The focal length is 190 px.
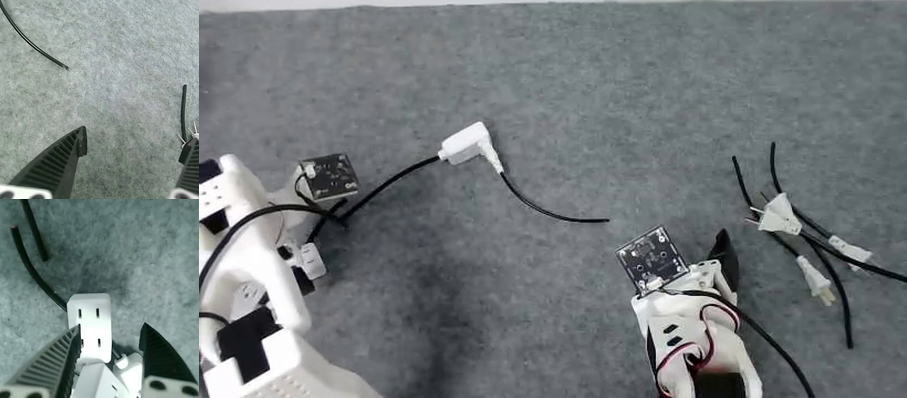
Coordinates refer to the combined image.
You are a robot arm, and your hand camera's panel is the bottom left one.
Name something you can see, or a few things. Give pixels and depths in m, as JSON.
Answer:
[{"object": "white outlet socket", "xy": [88, 324], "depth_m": 0.139}]

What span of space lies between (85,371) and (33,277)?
3.27 inches

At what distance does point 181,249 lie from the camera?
13.2 centimetres

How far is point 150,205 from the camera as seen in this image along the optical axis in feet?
0.398

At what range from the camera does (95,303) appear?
0.134 meters

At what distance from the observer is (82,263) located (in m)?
0.138

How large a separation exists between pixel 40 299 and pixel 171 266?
0.341ft

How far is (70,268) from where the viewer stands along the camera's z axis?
13.9 centimetres

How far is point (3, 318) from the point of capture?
157mm

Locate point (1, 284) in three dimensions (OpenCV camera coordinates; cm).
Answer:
(-7.5, -1.1, 14.6)

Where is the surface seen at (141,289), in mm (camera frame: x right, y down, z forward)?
(32, -7, 145)

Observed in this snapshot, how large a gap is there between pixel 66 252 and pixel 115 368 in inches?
4.15

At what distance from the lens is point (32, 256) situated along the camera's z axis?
0.137 metres

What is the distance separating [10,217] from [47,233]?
26 millimetres

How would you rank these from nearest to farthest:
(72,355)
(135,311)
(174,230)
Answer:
(72,355) < (174,230) < (135,311)

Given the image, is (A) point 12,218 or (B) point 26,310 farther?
(B) point 26,310

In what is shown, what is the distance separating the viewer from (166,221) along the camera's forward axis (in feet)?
0.411

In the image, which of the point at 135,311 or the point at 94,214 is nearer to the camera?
the point at 94,214
